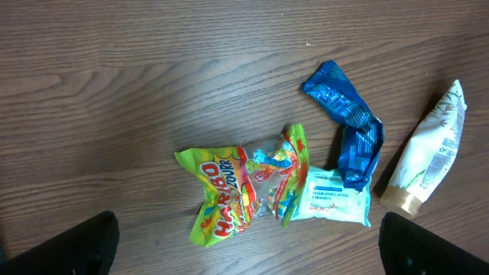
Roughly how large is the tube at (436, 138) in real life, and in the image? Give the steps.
Physical span: about 19.9 cm
Opposite edges: (402, 209), (461, 89)
Span in pixels = sqrt((461 - 402)^2 + (209 - 89)^2) = 134 px
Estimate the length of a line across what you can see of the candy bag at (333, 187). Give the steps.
Physical span: about 7.0 cm
Opposite edges: (331, 219), (335, 169)
Span in pixels = sqrt((335 - 331)^2 + (219 - 169)^2) = 50 px
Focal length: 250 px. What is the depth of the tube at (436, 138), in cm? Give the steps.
Distance from the camera = focal length * physical span / span in pixels = 250 * 19.9 / 134 = 37.1 cm
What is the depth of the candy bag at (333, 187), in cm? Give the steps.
Distance from the camera = focal length * physical span / span in pixels = 250 * 7.0 / 50 = 35.0 cm
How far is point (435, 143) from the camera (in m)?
0.353
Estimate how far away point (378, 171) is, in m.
0.389
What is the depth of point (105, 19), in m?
0.289
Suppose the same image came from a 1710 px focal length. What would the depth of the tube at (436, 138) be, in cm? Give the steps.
Distance from the camera = focal length * physical span / span in pixels = 1710 * 19.9 / 134 = 253.9 cm
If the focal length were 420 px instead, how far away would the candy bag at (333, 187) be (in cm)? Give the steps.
Distance from the camera = focal length * physical span / span in pixels = 420 * 7.0 / 50 = 58.8 cm
